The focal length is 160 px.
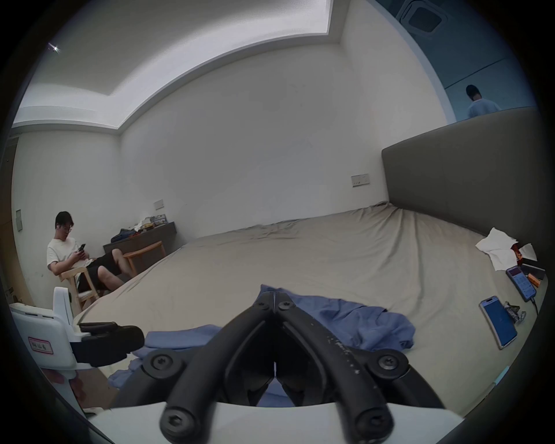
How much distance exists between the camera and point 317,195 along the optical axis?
140.4 centimetres

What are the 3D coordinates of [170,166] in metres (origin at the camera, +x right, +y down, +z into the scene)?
(-1.213, -0.636, 1.527)

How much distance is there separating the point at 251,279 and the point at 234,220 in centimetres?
104.0

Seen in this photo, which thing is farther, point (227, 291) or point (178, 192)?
point (178, 192)

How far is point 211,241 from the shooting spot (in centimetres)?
133.9

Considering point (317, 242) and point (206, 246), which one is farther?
point (206, 246)

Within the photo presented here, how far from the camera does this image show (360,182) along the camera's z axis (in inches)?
51.94

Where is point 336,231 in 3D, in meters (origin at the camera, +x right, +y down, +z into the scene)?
(0.353, 0.052, 0.938)

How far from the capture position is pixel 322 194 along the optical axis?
1.397 metres

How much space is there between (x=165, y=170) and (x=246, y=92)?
48.62 inches

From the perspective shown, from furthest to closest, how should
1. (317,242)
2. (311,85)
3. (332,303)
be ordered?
(311,85) → (317,242) → (332,303)

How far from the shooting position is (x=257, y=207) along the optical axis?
4.930ft

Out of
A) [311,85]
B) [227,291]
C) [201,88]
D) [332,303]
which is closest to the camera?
[332,303]

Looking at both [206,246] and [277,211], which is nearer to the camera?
[206,246]

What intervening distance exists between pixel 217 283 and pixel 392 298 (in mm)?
613

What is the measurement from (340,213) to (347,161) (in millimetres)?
462

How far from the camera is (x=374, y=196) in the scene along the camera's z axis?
1.326 meters

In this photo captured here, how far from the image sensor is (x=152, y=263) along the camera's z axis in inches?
48.21

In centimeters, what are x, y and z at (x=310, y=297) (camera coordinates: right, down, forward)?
(8.7, 20.0, 40.5)

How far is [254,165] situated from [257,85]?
0.836 meters

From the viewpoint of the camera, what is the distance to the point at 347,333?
10.08 inches

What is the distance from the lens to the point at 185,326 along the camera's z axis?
1.217 feet

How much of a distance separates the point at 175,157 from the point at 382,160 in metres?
2.116
